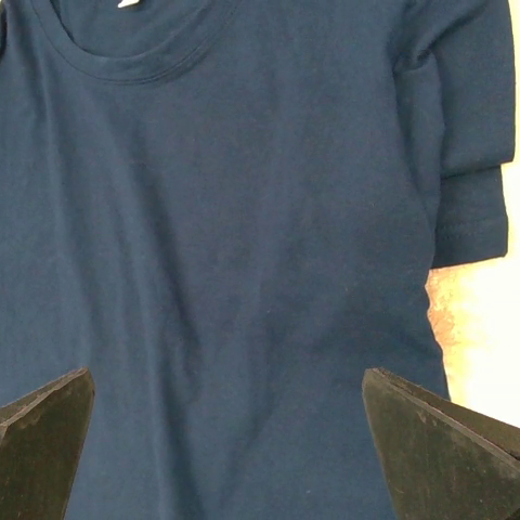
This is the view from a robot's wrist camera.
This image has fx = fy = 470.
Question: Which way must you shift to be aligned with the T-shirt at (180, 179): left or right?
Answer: left

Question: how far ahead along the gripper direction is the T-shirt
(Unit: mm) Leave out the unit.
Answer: 186

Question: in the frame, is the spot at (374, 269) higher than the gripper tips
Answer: yes

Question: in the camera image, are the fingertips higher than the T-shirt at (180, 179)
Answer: no

